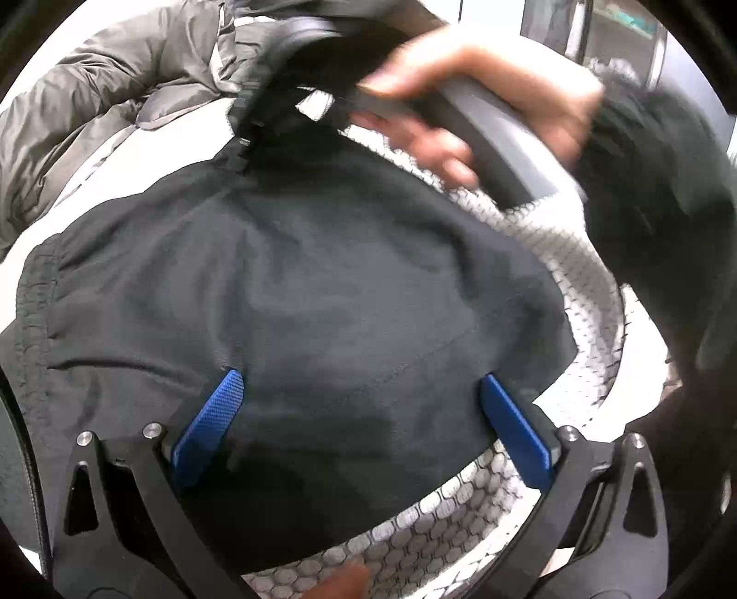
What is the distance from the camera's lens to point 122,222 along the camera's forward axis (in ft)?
0.48

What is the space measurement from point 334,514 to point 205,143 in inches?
14.51

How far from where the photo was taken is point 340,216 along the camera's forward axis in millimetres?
173

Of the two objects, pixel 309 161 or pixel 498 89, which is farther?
pixel 309 161

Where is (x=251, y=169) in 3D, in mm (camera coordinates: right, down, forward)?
(-78, -91, 179)

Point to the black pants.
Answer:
(295, 295)

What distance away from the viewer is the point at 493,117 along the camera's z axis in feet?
0.33

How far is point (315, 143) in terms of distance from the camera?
18.1cm

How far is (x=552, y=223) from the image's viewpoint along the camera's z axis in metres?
0.19

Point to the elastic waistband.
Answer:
(34, 314)

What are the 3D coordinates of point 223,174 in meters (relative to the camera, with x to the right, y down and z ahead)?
(-0.098, -0.088, 0.175)

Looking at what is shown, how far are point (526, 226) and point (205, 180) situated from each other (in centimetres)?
23.8

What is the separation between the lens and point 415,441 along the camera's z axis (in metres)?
0.11

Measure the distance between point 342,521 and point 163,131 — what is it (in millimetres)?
544

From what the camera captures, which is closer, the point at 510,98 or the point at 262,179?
the point at 510,98

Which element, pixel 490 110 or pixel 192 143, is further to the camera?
pixel 192 143

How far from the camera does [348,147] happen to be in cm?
18.1

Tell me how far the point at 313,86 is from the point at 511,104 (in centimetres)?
11.3

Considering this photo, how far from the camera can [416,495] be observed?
0.322 ft
